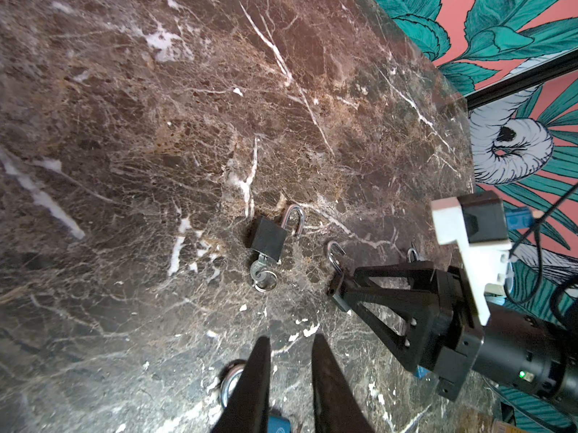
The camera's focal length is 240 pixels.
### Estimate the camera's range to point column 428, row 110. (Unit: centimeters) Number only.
47.4

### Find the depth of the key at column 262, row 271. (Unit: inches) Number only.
8.1

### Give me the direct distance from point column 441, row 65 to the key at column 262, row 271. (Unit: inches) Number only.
26.0

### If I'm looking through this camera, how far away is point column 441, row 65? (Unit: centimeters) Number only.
57.6

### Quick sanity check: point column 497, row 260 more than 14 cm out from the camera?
yes

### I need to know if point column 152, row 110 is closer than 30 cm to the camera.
yes

